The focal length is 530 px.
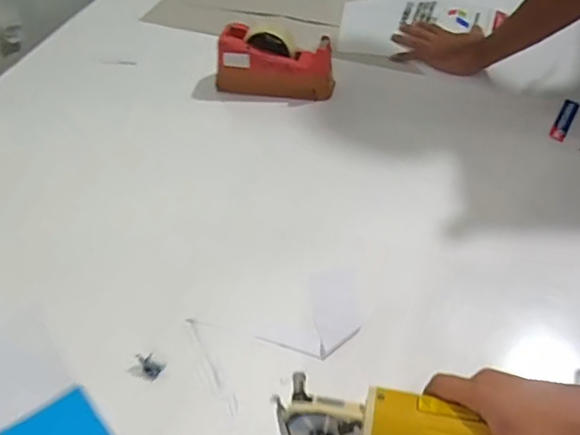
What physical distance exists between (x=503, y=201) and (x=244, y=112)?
17.42 inches

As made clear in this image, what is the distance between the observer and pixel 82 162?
76.3cm

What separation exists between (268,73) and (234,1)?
695mm

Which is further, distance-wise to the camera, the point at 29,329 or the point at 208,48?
the point at 208,48

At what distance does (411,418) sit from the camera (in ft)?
1.455

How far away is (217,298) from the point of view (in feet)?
2.165

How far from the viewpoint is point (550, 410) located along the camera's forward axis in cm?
41.6

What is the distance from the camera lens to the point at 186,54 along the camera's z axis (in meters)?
1.055

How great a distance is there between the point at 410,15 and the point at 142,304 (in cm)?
79.7

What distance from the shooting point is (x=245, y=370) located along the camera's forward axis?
1.984 ft

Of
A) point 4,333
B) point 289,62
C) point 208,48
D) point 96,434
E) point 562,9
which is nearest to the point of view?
point 96,434

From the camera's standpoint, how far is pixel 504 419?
16.60 inches

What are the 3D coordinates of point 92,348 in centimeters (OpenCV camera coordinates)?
(-23.1, 15.4, 62.3)

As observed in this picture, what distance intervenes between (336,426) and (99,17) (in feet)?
3.252

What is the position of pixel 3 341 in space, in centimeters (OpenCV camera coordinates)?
(-33.4, 14.5, 61.9)

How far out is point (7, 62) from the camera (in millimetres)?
1258

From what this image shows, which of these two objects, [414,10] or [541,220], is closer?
[541,220]

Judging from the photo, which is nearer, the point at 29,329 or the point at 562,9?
the point at 29,329

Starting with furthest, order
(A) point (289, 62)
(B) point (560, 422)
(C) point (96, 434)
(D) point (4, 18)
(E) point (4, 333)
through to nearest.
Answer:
1. (D) point (4, 18)
2. (A) point (289, 62)
3. (E) point (4, 333)
4. (C) point (96, 434)
5. (B) point (560, 422)

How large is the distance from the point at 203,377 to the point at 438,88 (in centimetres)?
62.5

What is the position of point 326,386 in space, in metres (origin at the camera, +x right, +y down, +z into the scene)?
(0.041, 0.188, 0.591)

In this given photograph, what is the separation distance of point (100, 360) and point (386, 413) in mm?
345

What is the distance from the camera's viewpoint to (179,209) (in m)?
0.738
